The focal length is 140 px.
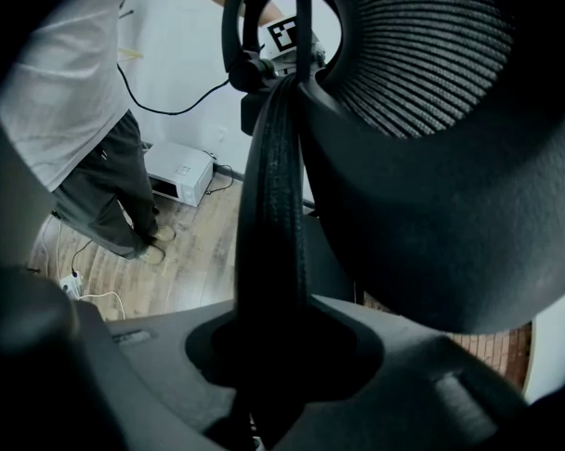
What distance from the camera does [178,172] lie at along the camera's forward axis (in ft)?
2.507

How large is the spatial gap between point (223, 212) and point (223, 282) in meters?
0.540

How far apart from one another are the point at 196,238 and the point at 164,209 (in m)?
0.350

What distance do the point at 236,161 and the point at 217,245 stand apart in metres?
0.688

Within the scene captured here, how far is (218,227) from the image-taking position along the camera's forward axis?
3.414 ft

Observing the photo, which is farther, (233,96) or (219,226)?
(219,226)

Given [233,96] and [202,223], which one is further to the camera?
[202,223]

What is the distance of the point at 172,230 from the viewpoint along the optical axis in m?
0.882

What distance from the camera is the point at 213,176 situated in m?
1.162

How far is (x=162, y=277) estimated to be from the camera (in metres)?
0.749

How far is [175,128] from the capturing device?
774 millimetres

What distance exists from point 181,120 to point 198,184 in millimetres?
501

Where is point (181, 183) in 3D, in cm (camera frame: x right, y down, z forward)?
(-62.9, -26.0, 75.2)

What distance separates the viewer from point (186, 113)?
0.690 meters

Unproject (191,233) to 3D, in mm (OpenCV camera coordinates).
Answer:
(-668, 60, 940)

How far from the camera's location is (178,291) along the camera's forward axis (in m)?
0.767

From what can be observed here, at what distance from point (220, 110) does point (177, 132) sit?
0.418m

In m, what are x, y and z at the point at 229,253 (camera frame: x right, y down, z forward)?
(-0.392, 0.212, 1.008)

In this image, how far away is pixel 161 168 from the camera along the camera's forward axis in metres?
0.717

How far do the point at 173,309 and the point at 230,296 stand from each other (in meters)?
0.402
